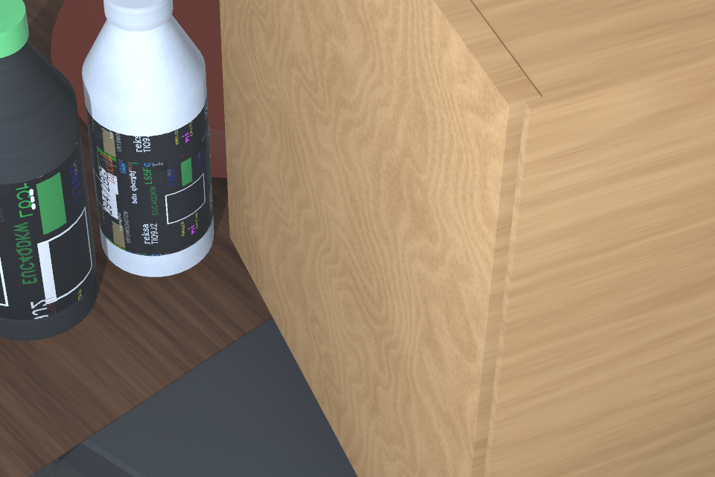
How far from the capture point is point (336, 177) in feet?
2.442

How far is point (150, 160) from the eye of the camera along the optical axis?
86.5 centimetres

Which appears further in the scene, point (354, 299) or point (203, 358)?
point (203, 358)

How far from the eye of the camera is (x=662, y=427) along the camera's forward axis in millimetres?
717

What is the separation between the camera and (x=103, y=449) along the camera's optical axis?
85.1cm

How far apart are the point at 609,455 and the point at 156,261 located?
0.284 meters

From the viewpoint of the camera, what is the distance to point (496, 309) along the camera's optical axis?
628 millimetres

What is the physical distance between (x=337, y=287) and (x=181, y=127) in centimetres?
12.3

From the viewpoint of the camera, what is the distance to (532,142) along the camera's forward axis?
571 millimetres

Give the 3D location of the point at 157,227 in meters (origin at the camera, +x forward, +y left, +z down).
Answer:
(0.897, 0.094, -0.005)

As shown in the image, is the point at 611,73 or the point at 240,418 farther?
the point at 240,418

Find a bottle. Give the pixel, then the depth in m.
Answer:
[149, 139], 0.856 m

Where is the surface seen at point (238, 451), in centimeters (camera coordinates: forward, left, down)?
(85.1, 5.3, 9.5)

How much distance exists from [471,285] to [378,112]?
0.078 metres

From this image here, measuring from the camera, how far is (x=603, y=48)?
22.83 inches

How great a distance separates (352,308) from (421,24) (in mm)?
193

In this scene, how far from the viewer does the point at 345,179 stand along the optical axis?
73.4 cm
